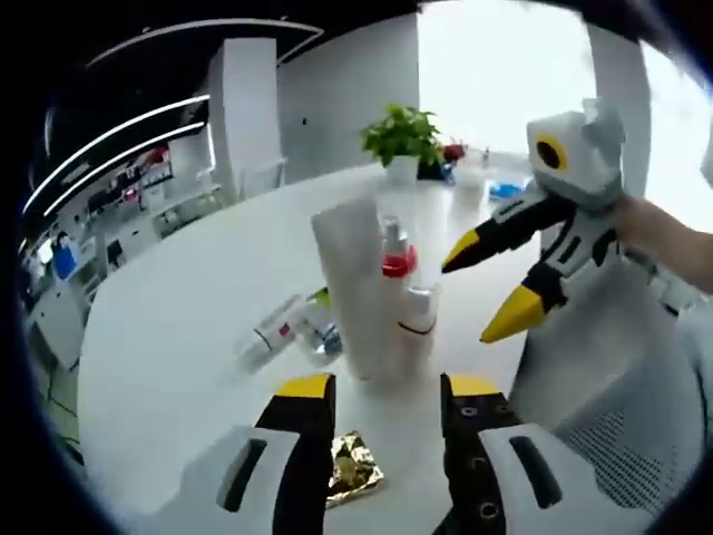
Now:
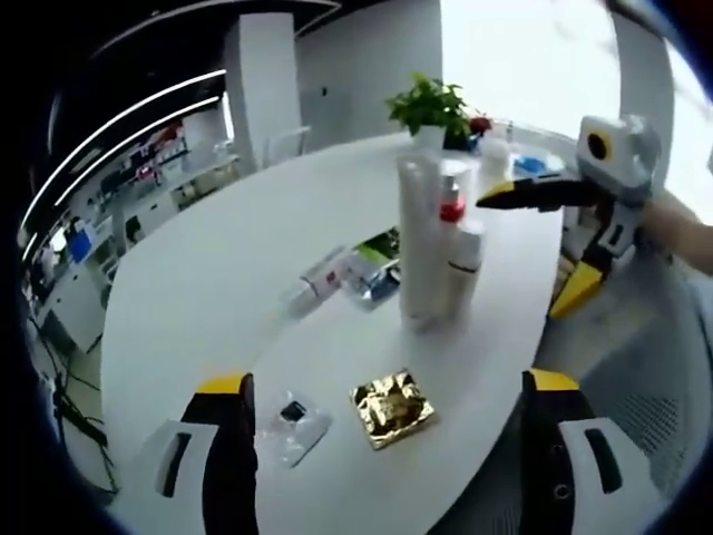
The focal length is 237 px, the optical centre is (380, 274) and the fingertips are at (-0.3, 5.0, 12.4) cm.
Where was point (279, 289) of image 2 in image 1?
[234, 338]
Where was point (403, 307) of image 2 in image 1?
[351, 368]
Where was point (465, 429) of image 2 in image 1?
[418, 494]
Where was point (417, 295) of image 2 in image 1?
[364, 358]
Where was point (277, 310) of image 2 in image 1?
[233, 362]
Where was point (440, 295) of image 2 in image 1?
[392, 357]
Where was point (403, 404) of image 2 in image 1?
[352, 467]
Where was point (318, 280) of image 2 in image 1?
[270, 332]
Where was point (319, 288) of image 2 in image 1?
[271, 341]
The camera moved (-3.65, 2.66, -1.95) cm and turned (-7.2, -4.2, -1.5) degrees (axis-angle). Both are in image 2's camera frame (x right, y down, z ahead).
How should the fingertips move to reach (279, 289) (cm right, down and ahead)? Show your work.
In image 1: (234, 338)
Lens distortion: too large to triangulate
Depth by eye ≈ 31.9 cm
Right of the camera ≈ -14.6 cm
Down from the camera ≈ 2.1 cm
Offset = (right, down, depth) - fingertips = (-14.6, 2.1, 31.9) - (-0.3, 5.0, 12.4) = (-14.3, -2.9, 19.5) cm
Would the fingertips close on that exact spot? no
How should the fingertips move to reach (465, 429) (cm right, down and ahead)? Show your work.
In image 1: (418, 494)
Lens distortion: too large to triangulate
Depth by eye ≈ 16.8 cm
Right of the camera ≈ 7.5 cm
Down from the camera ≈ 13.8 cm
Offset = (right, down, depth) - fingertips = (7.5, 13.8, 16.8) - (-0.3, 5.0, 12.4) = (7.8, 8.8, 4.4) cm
Would the fingertips close on that exact spot? no
